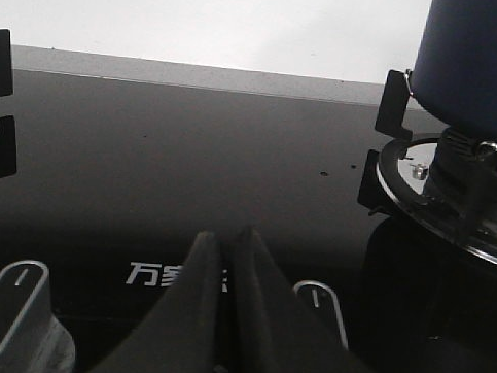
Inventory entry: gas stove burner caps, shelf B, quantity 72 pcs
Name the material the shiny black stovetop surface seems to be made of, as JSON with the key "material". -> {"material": "glass"}
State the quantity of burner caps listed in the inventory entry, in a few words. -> 72 pcs
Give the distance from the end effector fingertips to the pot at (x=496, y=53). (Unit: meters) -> 0.204
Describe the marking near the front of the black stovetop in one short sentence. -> It has white Chinese characters, partly hidden by the dark gripper.
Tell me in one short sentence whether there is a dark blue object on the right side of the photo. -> Yes, a dark blue object is at the upper right.
